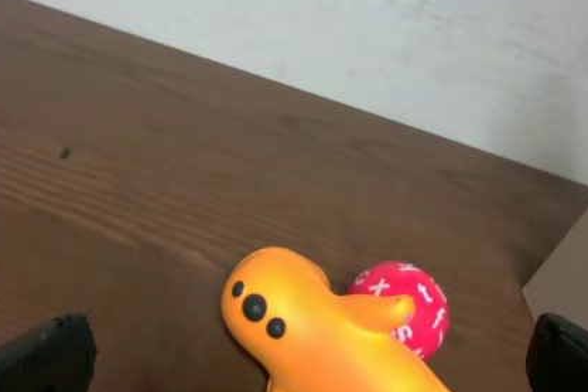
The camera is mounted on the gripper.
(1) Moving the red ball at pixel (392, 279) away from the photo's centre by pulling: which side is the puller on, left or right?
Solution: right
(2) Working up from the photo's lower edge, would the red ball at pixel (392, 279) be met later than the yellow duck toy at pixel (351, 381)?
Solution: yes
